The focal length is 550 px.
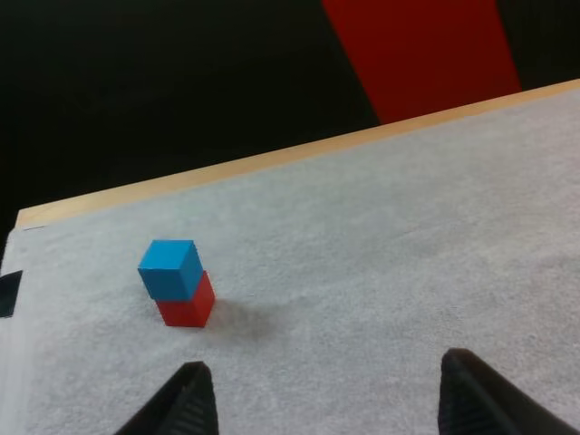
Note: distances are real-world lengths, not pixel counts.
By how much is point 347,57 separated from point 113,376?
28.53 inches

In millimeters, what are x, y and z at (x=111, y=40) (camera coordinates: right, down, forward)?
(-306, -301, 896)

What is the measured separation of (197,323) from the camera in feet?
1.689

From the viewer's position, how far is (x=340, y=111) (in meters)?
1.064

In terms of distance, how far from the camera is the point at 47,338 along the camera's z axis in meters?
0.533

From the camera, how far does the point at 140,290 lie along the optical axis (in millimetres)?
570

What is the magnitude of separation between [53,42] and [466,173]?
2.192 feet

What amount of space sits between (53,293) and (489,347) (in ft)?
1.425

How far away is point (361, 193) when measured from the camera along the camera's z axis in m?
0.655

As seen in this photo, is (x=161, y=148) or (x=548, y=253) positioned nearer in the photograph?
(x=548, y=253)

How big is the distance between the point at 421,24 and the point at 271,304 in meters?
0.693

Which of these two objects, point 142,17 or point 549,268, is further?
point 142,17

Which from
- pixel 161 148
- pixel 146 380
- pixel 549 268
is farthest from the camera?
pixel 161 148

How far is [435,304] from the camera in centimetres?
50.8

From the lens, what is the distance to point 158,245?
50.0 centimetres

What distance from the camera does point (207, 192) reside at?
69.7 cm

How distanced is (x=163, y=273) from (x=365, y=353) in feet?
0.612

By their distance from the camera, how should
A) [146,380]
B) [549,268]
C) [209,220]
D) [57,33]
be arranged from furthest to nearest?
[57,33], [209,220], [549,268], [146,380]

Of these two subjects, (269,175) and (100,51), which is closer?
(269,175)

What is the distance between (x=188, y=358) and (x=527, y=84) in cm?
95.0

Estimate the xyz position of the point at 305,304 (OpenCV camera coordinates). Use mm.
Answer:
(4, 73, 526)

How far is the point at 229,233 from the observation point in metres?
0.626

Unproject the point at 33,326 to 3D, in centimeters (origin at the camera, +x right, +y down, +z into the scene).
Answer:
(-26.3, 9.8, 54.8)
